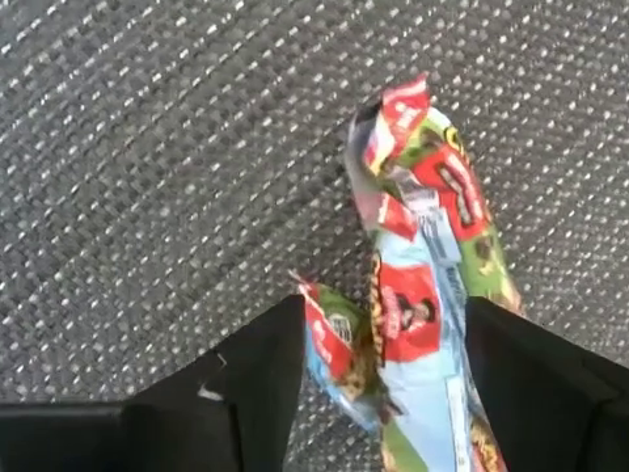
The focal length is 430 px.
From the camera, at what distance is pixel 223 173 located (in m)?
0.14

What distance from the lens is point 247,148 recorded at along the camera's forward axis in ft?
0.44

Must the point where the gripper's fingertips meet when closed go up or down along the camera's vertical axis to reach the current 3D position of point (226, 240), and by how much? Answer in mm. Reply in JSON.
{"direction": "up", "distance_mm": 19}

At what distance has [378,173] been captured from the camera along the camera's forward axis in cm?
12.0

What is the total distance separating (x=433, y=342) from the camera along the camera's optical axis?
0.390 feet

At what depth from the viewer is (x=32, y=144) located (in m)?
0.12

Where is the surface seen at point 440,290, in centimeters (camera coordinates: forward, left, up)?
(12.1, -3.7, -1.6)

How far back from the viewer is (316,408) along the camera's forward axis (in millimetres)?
162

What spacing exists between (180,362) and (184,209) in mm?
54

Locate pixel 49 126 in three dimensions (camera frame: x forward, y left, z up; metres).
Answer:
(0.124, 0.074, 0.031)

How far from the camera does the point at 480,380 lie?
90mm

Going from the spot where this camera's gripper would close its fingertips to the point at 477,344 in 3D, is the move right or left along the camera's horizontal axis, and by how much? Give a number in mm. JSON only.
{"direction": "right", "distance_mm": 17}

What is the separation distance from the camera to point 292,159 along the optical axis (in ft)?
0.45

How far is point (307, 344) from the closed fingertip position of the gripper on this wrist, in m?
0.03

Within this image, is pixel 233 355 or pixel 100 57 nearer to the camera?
pixel 233 355

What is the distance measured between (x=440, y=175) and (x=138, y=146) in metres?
0.09

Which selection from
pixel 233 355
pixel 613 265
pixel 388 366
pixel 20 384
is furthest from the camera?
pixel 613 265

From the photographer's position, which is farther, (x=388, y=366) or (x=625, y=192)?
(x=625, y=192)

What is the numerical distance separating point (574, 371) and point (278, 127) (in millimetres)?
103

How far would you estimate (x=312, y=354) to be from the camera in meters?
0.13

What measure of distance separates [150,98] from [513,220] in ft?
0.43

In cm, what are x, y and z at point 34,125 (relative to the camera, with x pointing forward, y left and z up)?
(12.3, 7.7, 3.1)

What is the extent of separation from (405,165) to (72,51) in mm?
97

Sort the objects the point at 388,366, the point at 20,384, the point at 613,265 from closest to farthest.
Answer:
the point at 388,366 < the point at 20,384 < the point at 613,265

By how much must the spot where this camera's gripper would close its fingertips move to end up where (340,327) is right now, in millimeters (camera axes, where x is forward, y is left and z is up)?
(23, 10, -8)

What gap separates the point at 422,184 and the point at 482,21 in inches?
2.37

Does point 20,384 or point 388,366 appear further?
point 20,384
